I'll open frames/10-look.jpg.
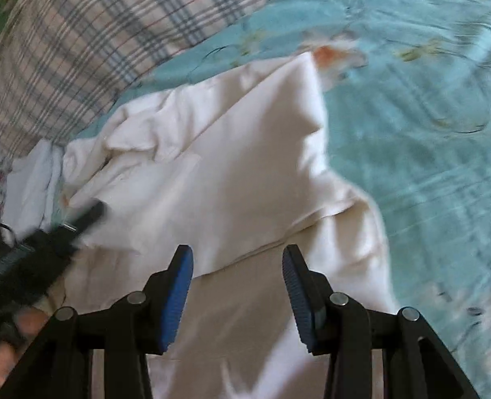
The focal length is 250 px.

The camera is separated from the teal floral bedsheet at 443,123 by 14.8 cm.
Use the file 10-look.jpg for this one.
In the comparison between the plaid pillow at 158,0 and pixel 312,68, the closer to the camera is pixel 312,68.
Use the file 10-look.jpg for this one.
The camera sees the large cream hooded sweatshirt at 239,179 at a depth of 24.2 cm.
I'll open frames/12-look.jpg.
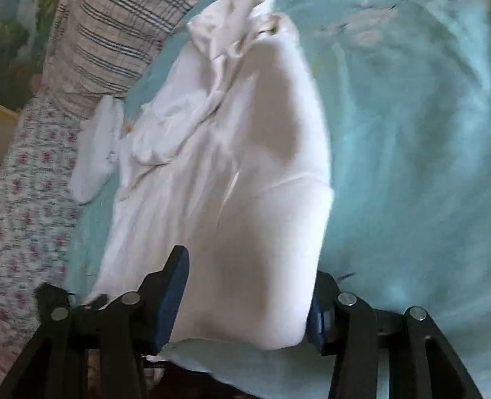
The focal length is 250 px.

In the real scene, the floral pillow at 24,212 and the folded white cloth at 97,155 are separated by 33.3 cm, point to point.
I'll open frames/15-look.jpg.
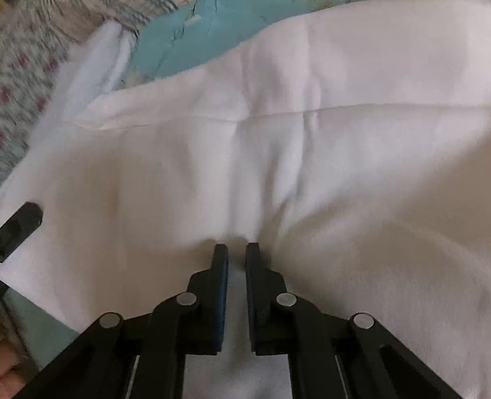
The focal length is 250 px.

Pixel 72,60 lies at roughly 49.0 cm from the camera.
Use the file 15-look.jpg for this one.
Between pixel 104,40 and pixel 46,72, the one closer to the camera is pixel 104,40.
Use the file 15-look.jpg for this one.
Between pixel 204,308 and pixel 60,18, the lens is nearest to pixel 204,308.
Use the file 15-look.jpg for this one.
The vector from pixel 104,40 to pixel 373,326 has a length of 59.0 cm.
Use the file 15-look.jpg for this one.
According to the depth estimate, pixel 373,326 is 6.7 cm from the camera.
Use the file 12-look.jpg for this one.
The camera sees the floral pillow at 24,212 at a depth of 58.8 cm.
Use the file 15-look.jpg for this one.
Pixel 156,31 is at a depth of 36.7 cm.
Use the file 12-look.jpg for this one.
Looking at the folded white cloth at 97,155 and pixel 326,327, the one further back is the folded white cloth at 97,155.
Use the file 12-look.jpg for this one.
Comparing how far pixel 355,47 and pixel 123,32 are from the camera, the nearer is pixel 355,47.
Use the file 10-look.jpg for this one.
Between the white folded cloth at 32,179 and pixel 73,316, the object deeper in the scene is the white folded cloth at 32,179.
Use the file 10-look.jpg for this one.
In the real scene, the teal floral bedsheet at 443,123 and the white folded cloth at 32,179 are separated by 79.8 cm, point to point.
